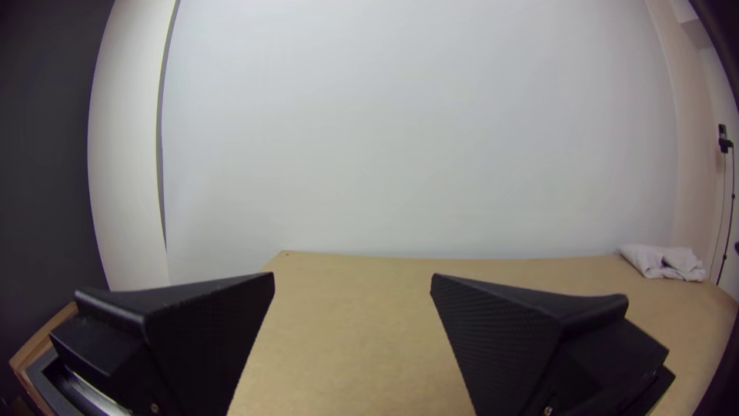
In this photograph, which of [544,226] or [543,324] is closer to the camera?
[543,324]

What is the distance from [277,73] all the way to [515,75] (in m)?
0.549

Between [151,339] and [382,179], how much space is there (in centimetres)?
53.4

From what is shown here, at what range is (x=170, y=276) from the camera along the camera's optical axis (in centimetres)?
68.4

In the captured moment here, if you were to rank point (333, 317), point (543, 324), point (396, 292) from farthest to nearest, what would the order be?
1. point (396, 292)
2. point (333, 317)
3. point (543, 324)

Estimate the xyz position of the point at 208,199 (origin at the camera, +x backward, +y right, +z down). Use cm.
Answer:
(-61.2, -36.7, -2.9)

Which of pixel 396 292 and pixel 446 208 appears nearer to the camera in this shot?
pixel 396 292

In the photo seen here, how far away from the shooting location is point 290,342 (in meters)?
0.288

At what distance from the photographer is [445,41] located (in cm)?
47.6

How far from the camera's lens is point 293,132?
0.555 metres

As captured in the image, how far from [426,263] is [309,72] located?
483 mm

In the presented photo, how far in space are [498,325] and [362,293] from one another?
367 millimetres

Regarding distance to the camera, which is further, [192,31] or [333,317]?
[192,31]

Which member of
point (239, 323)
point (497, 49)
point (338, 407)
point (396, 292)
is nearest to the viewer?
point (239, 323)

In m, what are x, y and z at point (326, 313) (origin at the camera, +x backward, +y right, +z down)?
(-0.356, -0.037, 0.144)

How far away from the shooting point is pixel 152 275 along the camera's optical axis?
0.709 meters

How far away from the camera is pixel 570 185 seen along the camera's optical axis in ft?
1.637

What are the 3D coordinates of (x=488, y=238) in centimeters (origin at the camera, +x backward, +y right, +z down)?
(-55.0, 30.8, 6.2)

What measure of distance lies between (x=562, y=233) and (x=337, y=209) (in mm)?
573

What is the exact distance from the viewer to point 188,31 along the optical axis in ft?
1.758

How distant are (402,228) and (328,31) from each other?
0.478 meters

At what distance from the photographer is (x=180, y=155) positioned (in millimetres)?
602

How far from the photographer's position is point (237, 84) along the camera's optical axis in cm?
54.9
